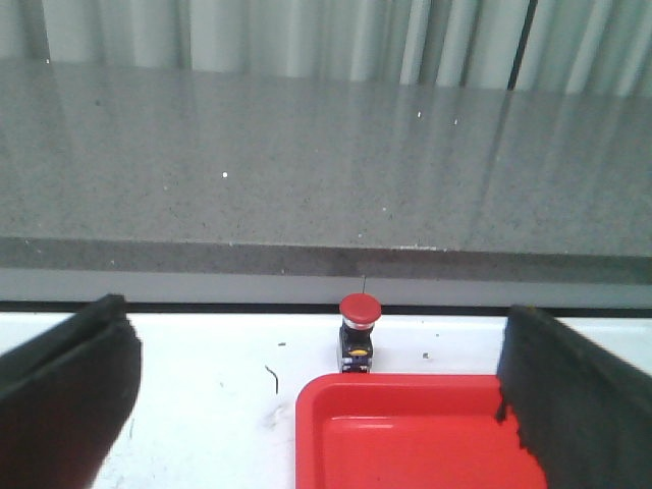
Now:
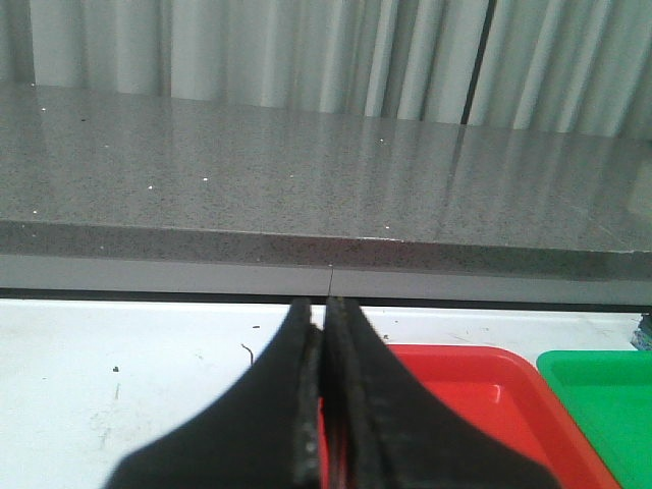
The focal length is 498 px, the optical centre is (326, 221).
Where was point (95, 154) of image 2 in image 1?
[108, 146]
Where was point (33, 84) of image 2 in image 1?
[47, 60]
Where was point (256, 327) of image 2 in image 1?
[282, 345]
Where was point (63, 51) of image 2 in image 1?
[76, 24]
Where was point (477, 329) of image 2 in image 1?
hidden
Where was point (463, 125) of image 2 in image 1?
[510, 91]
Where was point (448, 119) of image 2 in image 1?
[494, 84]
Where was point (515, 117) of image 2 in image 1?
[569, 79]
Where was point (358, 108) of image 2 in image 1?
[392, 75]
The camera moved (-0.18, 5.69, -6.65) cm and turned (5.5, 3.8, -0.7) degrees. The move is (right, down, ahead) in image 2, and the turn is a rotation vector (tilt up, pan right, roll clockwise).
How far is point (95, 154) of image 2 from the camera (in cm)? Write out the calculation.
Same point in image 1: (108, 146)
Lens distortion: small
Without the rotation = (108, 146) rotated by (-5.5, -3.8, 0.7) degrees = (71, 190)
Shift in y = 190 - 154 = 36 px
Pixels from centre = 190 - 221 = -31 px
Depth = (focal length * move down - pixels from centre * move ahead) / shift = (498 * 5.69 - (-31) * (-6.65)) / 36 = (2833.62 - 206.15) / 36 = 2627.47 / 36 = 73.0 cm
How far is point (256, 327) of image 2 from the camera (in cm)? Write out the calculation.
Same point in image 1: (282, 345)
Lens distortion: small
Without the rotation = (282, 345) rotated by (-5.5, -3.8, 0.7) degrees = (245, 398)
Shift in y = 398 - 327 = 71 px
Pixels from centre = 398 - 221 = 177 px
Depth = (focal length * move down - pixels from centre * move ahead) / shift = (498 * 5.69 - 177 * (-6.65)) / 71 = (2833.62 - (-1177.05)) / 71 = 4010.67 / 71 = 56.5 cm
